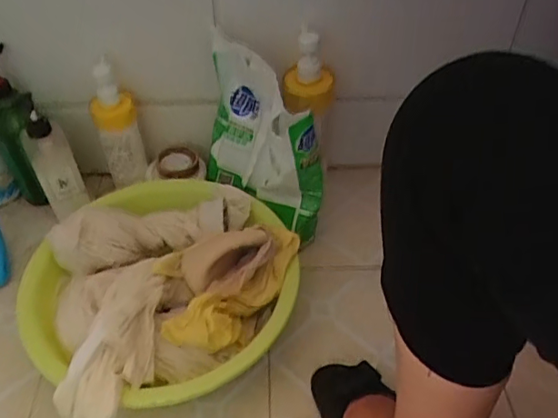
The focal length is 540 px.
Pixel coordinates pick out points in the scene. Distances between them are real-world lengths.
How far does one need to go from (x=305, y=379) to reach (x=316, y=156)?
30.1 centimetres

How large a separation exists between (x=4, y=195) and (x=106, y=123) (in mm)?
246

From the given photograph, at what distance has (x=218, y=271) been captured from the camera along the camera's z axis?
25.61 inches

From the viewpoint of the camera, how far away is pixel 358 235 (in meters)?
0.915

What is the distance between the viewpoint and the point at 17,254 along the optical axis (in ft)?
2.738

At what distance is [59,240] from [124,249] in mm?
84

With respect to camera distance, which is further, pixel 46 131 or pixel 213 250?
pixel 46 131

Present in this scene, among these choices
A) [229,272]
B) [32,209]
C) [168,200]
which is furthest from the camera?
[32,209]

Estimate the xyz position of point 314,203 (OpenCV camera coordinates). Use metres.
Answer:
(0.055, -0.009, 0.826)

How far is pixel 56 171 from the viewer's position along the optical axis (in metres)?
0.847

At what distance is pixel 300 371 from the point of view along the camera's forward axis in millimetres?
719

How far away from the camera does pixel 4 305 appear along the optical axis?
0.783 metres

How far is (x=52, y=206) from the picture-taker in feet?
2.883

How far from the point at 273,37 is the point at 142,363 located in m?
0.465

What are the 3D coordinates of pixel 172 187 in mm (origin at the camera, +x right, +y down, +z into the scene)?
(-161, -32, 808)

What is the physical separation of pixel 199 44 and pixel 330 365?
1.608 ft

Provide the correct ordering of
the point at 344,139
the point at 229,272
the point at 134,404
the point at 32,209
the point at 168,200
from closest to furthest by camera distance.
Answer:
1. the point at 134,404
2. the point at 229,272
3. the point at 168,200
4. the point at 32,209
5. the point at 344,139

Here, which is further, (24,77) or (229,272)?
(24,77)

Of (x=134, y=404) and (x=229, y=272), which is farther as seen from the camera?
(x=229, y=272)

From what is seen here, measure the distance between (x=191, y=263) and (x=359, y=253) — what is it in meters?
0.325

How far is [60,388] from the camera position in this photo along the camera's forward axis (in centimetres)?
57.7

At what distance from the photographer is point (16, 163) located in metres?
0.861

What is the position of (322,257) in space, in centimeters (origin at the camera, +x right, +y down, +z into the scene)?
(7.0, 7.9, 87.2)
